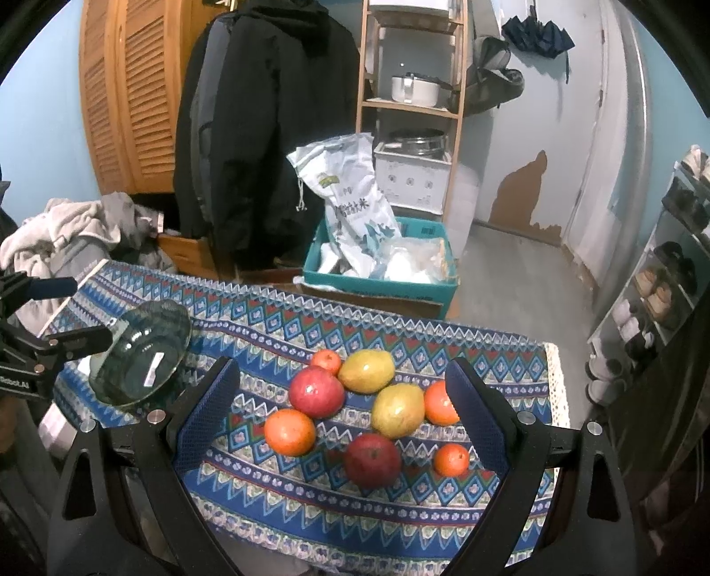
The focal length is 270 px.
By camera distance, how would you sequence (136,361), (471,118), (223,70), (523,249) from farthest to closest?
(523,249)
(471,118)
(223,70)
(136,361)

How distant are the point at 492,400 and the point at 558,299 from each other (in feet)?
4.608

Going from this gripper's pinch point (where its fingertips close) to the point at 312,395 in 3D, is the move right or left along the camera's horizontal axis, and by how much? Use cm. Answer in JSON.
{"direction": "left", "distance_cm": 3.9}

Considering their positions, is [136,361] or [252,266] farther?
[252,266]

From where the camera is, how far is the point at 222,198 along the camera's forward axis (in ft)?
2.053

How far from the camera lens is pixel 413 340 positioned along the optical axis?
0.438m

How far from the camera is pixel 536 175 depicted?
1218mm

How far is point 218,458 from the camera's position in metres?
0.282

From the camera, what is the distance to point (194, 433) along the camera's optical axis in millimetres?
70

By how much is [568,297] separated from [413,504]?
4.438 feet

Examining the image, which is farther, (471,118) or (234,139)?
(471,118)

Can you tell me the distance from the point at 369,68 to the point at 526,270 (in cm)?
121.8

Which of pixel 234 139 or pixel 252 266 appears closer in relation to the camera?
pixel 234 139

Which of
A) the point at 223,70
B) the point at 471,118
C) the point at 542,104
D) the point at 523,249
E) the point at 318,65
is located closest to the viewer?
the point at 223,70

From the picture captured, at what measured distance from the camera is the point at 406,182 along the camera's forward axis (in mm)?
733

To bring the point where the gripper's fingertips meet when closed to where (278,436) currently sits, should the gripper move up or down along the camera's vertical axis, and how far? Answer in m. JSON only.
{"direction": "down", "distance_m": 0.142}

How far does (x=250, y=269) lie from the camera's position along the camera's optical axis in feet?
3.300

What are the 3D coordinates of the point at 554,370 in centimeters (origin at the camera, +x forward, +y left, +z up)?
(35.4, -36.5, -14.6)

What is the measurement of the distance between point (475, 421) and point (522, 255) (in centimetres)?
159.1

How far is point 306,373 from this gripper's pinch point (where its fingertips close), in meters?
0.223

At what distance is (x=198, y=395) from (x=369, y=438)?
26.1cm

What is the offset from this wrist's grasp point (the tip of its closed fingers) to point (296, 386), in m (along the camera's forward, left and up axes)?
(0.195, 0.060, -0.089)

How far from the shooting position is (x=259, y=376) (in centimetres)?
38.9

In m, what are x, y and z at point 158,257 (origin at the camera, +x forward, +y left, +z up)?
(0.976, 0.790, 0.126)

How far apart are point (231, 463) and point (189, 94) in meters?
0.859

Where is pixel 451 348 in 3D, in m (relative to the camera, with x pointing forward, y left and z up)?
(0.426, -0.180, -0.104)

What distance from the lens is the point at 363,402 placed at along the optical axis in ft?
1.232
